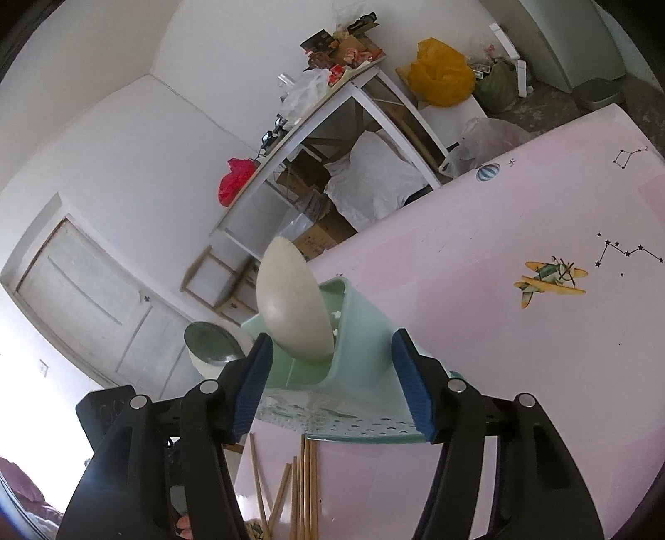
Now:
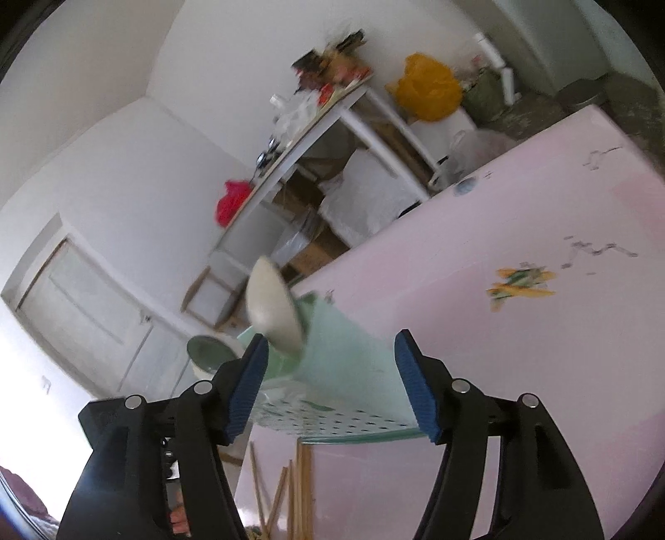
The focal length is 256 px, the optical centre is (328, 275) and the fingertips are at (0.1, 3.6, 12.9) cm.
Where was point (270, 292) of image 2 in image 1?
[283, 285]
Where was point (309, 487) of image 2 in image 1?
[315, 487]
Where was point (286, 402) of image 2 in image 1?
[296, 405]
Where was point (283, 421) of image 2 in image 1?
[290, 421]
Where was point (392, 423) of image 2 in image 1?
[404, 424]
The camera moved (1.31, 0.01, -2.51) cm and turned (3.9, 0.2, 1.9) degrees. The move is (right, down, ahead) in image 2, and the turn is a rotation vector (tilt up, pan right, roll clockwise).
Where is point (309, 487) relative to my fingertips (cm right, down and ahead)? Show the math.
Same point in image 1: (315, 487)
Lens distortion: noticeable, but triangulation still works here
Without the rotation = (315, 487) rotated by (-3.9, -0.2, -1.9) degrees = (321, 519)
Shift in y = 519 - 487 = 32 px
Pixels from centre = 519 - 275 = 244 px
Depth = (focal length * move down - pixels from centre * move ahead) / shift = (256 * 0.01 - 244 * (-2.51)) / 32 = (2.56 - (-612.44)) / 32 = 615 / 32 = 19.2 cm
Right of the camera ~ -1.9 cm
Down from the camera ~ 21.4 cm
Offset = (right, down, depth) - fingertips = (-1.9, 21.4, 19.2) - (0.1, 3.6, 12.9) = (-2.0, 17.8, 6.3) cm
Would closing now pinch that exact spot? no
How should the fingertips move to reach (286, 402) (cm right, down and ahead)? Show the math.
Same point in image 1: (296, 405)
Lens distortion: noticeable, but triangulation still works here
Without the rotation = (296, 405) rotated by (-3.9, -0.2, -1.9) degrees = (299, 429)
Shift in y = 429 - 402 = 27 px
Pixels from centre = 429 - 275 = 154 px
Depth = (focal length * move down - pixels from centre * move ahead) / shift = (256 * 0.01 - 154 * (-2.51)) / 27 = (2.56 - (-386.54)) / 27 = 389.1 / 27 = 14.4 cm
Right of the camera ~ -2.6 cm
Down from the camera ~ 7.9 cm
Offset = (right, down, depth) - fingertips = (-2.6, 7.9, 14.4) - (0.1, 3.6, 12.9) = (-2.7, 4.3, 1.5) cm
Would closing now pinch that exact spot? no
